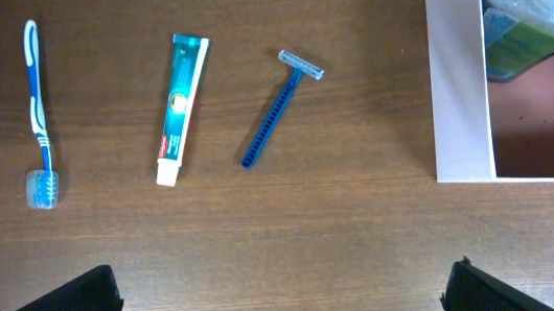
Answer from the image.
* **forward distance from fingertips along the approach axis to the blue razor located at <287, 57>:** 25.4 cm
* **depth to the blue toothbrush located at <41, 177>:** 31.6 cm
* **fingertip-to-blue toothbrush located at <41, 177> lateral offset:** 22.8 cm to the left
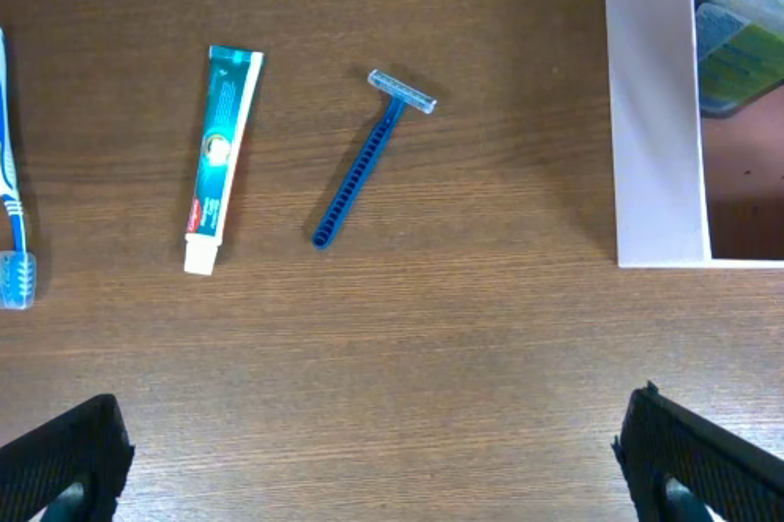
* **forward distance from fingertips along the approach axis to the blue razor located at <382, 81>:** 25.6 cm
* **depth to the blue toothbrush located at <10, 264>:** 31.6 cm
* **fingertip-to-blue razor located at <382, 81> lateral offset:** 0.3 cm to the right
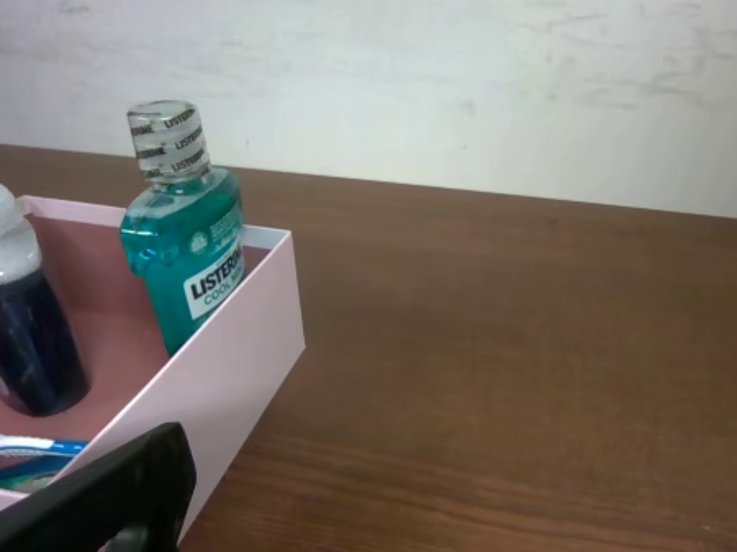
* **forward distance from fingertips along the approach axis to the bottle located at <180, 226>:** 16.7 cm
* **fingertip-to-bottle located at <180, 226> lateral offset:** 13.1 cm to the left
